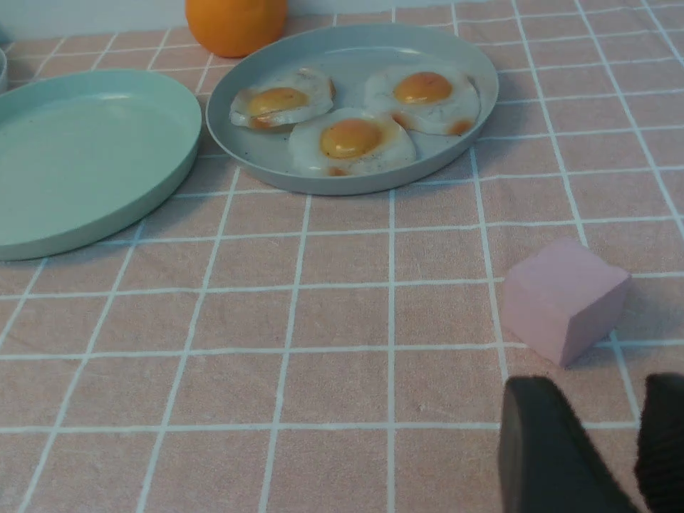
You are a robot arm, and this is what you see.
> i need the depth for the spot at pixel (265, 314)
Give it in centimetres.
31.5 cm
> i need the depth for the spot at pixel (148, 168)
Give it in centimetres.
41.1 cm
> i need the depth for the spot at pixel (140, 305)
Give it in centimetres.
32.8 cm
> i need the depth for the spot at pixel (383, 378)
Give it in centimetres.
28.0 cm
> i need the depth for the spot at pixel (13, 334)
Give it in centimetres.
32.2 cm
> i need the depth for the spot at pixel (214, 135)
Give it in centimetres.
39.7 cm
